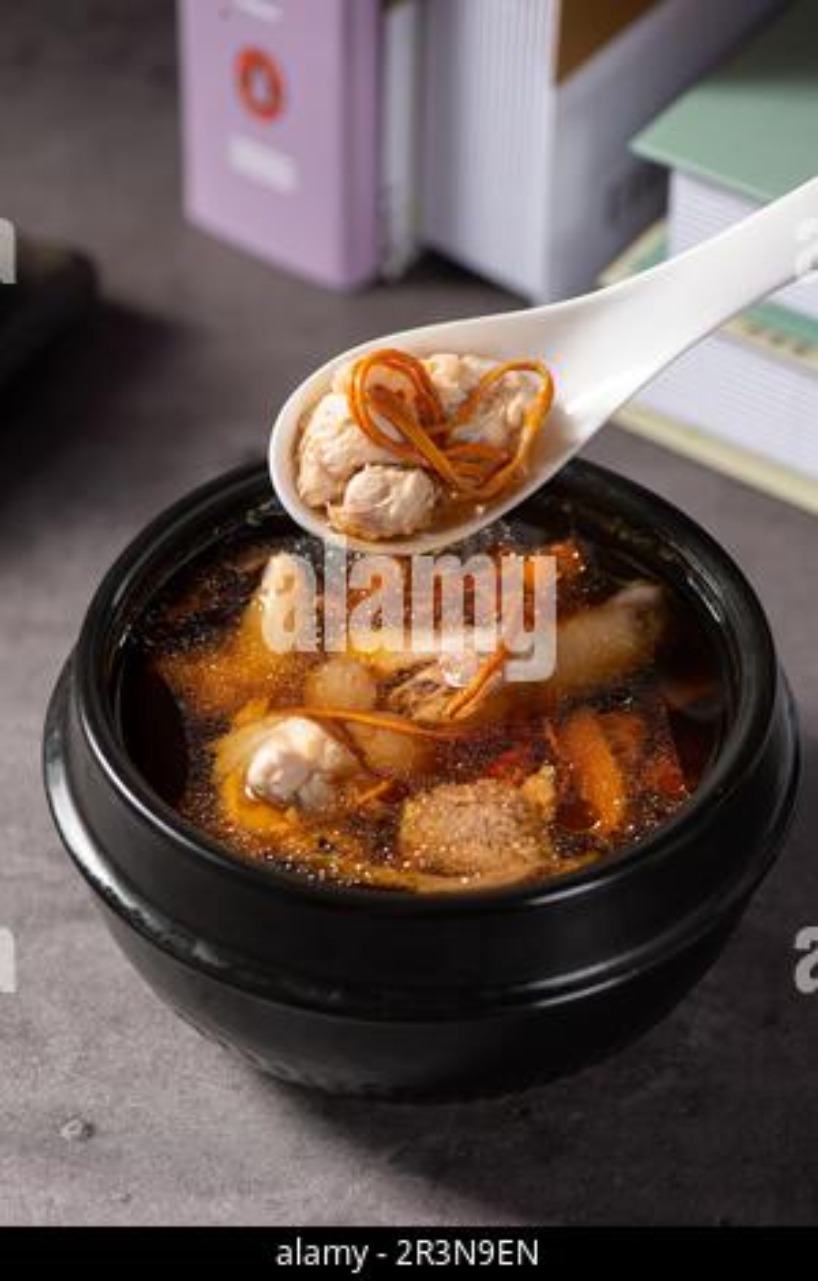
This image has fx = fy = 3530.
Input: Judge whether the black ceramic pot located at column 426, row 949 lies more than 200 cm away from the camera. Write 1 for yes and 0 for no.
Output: 0
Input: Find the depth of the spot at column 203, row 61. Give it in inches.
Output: 45.6 in
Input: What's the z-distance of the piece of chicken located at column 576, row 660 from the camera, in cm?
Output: 88.7 cm
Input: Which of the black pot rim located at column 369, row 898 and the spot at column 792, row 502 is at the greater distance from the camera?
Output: the spot at column 792, row 502
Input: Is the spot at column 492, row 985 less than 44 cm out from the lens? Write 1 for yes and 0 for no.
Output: 0
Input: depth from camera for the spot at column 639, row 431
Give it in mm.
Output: 1113 mm
